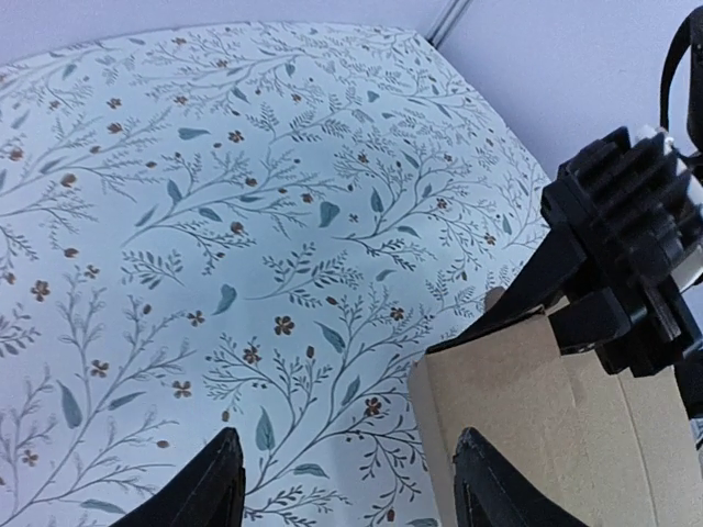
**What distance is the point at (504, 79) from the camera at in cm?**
Depth: 64cm.

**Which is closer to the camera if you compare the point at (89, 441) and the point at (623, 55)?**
Looks like the point at (89, 441).

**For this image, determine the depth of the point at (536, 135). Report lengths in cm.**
It's 63cm away.

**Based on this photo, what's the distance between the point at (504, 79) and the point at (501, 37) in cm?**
Roughly 9cm.

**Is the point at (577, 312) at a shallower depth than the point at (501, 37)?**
Yes.

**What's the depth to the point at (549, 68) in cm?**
About 56cm.

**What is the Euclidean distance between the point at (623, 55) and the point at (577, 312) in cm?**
Somewhere around 60cm.

